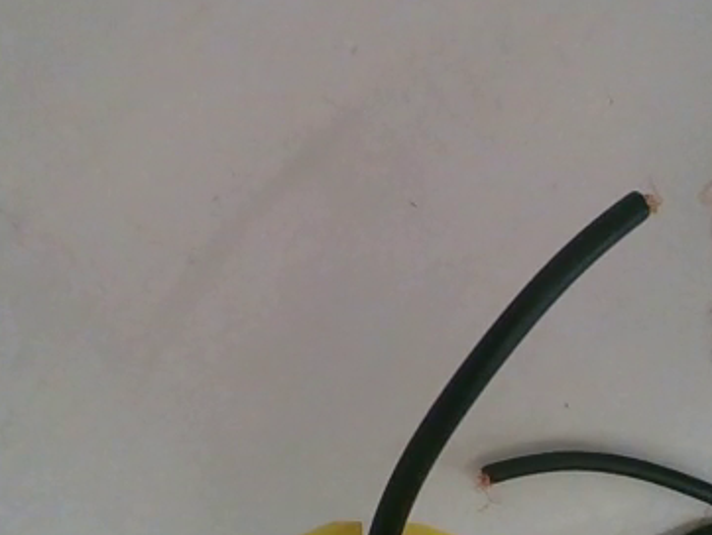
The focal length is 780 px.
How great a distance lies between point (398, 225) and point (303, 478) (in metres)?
0.046

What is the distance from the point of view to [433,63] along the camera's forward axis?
0.135m

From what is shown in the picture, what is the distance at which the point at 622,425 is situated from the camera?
0.429ft

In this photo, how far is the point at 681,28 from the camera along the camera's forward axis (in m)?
0.136

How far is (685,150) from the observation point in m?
0.134

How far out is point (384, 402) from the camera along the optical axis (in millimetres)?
131

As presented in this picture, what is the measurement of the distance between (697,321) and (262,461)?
3.08 inches

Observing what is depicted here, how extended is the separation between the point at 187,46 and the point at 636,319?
9.1 cm

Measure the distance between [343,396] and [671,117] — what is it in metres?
0.075

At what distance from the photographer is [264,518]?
0.130 m

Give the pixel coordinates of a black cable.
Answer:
(492, 362)

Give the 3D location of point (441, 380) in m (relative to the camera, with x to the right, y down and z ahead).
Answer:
(0.015, 0.019, 0.131)

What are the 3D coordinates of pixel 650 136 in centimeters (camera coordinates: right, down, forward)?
(5.1, -2.3, 13.4)

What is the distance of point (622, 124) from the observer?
134 millimetres

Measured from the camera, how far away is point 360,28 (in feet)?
0.445
